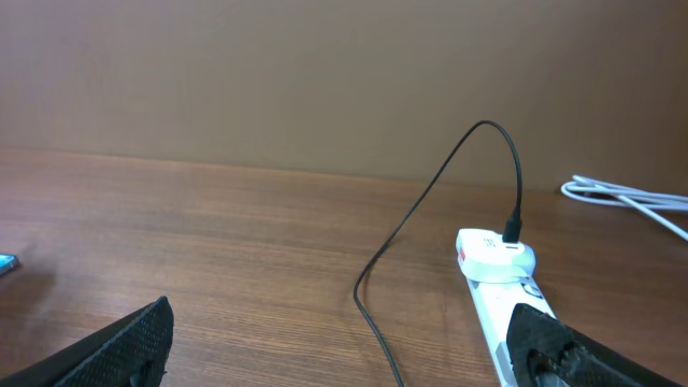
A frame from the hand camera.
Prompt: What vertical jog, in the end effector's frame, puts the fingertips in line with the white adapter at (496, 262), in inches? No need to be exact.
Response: 5 inches down

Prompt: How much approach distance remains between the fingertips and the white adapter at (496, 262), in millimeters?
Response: 205 millimeters

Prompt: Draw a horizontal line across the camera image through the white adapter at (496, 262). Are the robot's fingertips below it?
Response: yes

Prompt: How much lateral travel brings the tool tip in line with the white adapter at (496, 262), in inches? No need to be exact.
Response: 6 inches right

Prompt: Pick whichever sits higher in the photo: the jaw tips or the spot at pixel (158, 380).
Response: the jaw tips

